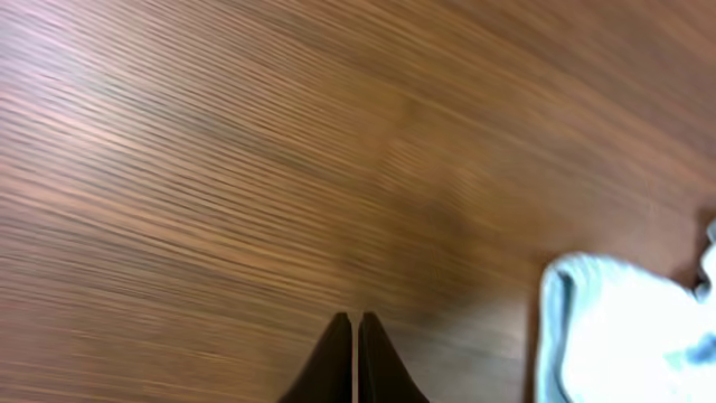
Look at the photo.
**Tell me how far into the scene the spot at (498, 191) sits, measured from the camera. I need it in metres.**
Somewhere near 0.185 m.

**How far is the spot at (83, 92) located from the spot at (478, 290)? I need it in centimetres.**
It comes to 19.2 cm.

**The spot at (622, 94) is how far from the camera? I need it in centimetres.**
It's about 20.5 cm away.

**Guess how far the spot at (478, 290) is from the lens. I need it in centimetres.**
Around 18.5 cm.

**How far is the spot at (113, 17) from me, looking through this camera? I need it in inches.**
5.3 in, roughly.

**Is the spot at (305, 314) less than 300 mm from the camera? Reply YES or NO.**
YES

